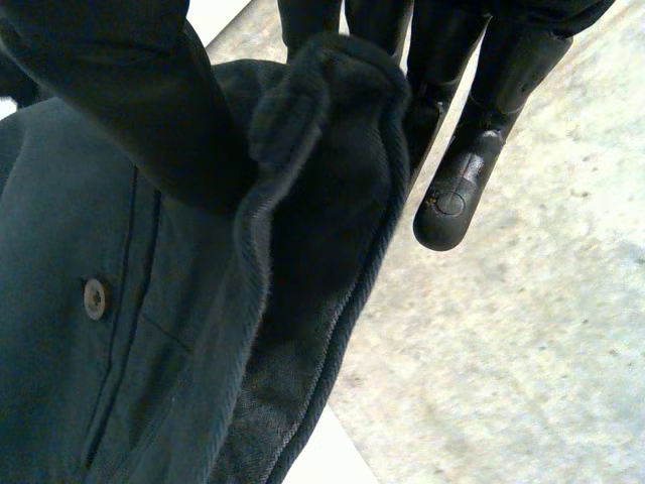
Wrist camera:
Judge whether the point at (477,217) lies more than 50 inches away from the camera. No
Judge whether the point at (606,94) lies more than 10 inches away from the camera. Yes
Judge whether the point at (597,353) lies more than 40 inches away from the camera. No
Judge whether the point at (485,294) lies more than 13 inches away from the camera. Yes
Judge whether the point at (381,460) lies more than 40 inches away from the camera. No
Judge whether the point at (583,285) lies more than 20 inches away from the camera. Yes
